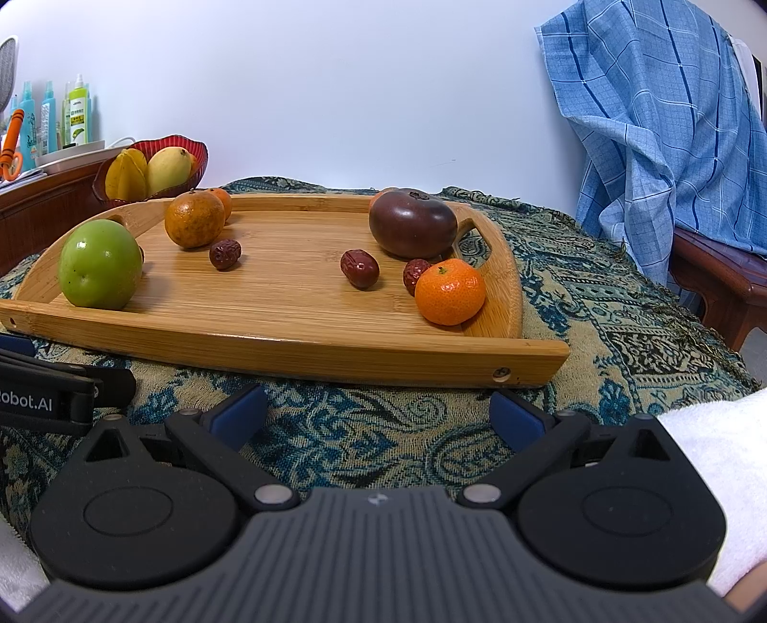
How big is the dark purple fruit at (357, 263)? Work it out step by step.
True span ≈ 2.7 cm
Endpoints: (347, 250), (373, 284)
Apparent span = √((373 − 347)² + (284 − 250)²) = 43 px
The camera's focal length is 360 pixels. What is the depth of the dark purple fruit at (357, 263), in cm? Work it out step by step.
Depth = focal length × true span / apparent span = 360 × 2.7 / 43 = 22.6 cm
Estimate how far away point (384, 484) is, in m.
0.119
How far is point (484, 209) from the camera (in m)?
0.496
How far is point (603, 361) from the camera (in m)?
0.177
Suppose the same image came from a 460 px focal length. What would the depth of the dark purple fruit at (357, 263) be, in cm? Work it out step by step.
Depth = focal length × true span / apparent span = 460 × 2.7 / 43 = 28.9 cm
